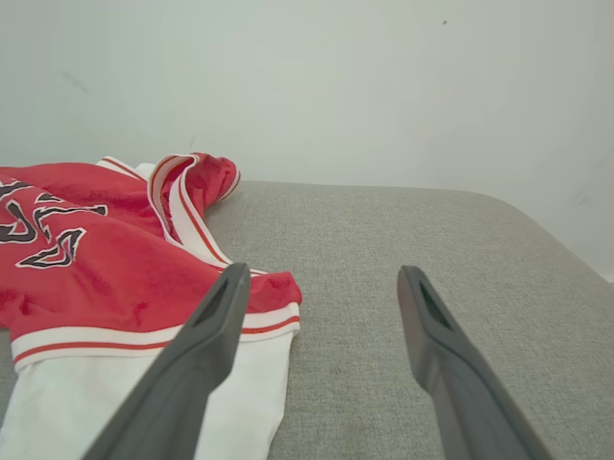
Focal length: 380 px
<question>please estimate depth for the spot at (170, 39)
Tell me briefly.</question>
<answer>In this image, the depth of the spot at (170, 39) is roughly 0.526 m.</answer>
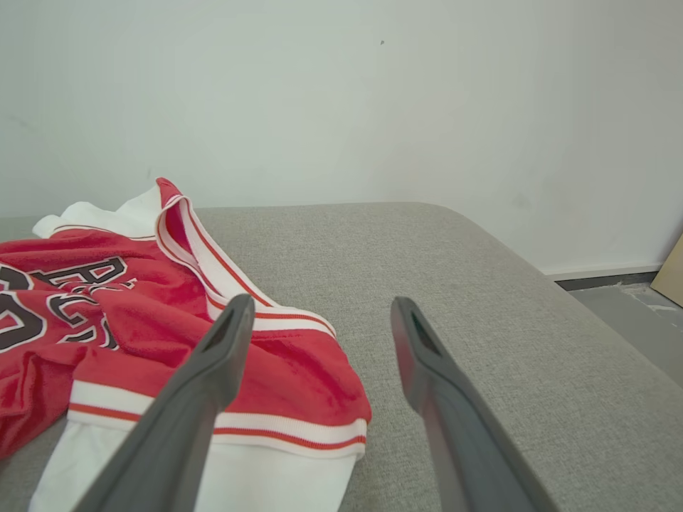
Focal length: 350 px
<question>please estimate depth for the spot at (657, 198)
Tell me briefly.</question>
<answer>In this image, the depth of the spot at (657, 198) is roughly 0.840 m.</answer>
